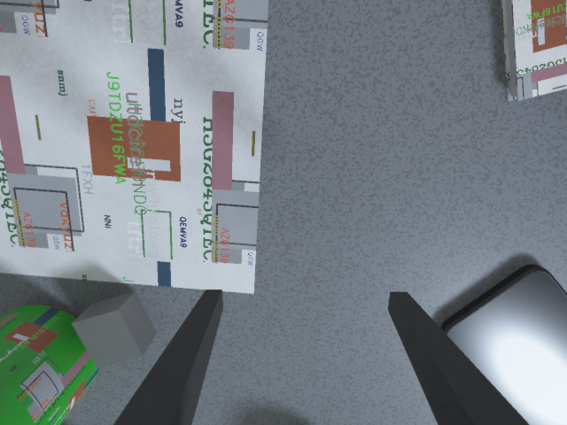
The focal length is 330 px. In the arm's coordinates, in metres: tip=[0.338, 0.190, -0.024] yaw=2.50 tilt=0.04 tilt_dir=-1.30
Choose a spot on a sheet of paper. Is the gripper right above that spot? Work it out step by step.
Sheet of paper: pixel (132, 140)
Spot straight below the gripper: (303, 244)
Error right in the image: about -0.100 m
Error up in the image: about 0.062 m
Image right, in the arm's axes = (cos(yaw), sin(yaw)) = (cos(2.50), sin(2.50)) = (-0.801, 0.598)
Image up, in the arm's axes = (-sin(yaw), cos(yaw)) = (-0.598, -0.801)
Move = error right * image right + error up * image up = -0.100 * (-0.801, 0.598) + 0.062 * (-0.598, -0.801) = (0.043, -0.109) m
Target = tip + move = (0.338, 0.190) + (0.043, -0.109) = (0.381, 0.081) m
Length of the move = sqrt(0.043^2 + (-0.109)^2) = 0.117 m
Lined up (within 0.02 m)? 0.117 >= 0.02, so no
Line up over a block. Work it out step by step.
Block: pixel (115, 329)
Spot straight below the gripper: (303, 244)
Error right in the image: about -0.114 m
Error up in the image: about -0.051 m
Image right, in the arm's axes = (cos(yaw), sin(yaw)) = (cos(2.50), sin(2.50)) = (-0.801, 0.598)
Image up, in the arm's axes = (-sin(yaw), cos(yaw)) = (-0.598, -0.801)
Move = error right * image right + error up * image up = -0.114 * (-0.801, 0.598) + (-0.051) * (-0.598, -0.801) = (0.122, -0.027) m
Target = tip + move = (0.338, 0.190) + (0.122, -0.027) = (0.460, 0.163) m
Length of the move = sqrt(0.122^2 + (-0.027)^2) = 0.125 m
Lined up already (within 0.02 m)? 0.125 >= 0.02, so no
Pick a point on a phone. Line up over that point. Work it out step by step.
Phone: pixel (520, 342)
Spot straight below the gripper: (303, 244)
Error right in the image: about 0.141 m
Error up in the image: about -0.060 m
Image right, in the arm's axes = (cos(yaw), sin(yaw)) = (cos(2.50), sin(2.50)) = (-0.801, 0.598)
Image up, in the arm's axes = (-sin(yaw), cos(yaw)) = (-0.598, -0.801)
Move = error right * image right + error up * image up = 0.141 * (-0.801, 0.598) + (-0.060) * (-0.598, -0.801) = (-0.077, 0.132) m
Target = tip + move = (0.338, 0.190) + (-0.077, 0.132) = (0.261, 0.322) m
Length of the move = sqrt((-0.077)^2 + 0.132^2) = 0.153 m
Lined up already (within 0.02 m)? 0.153 >= 0.02, so no
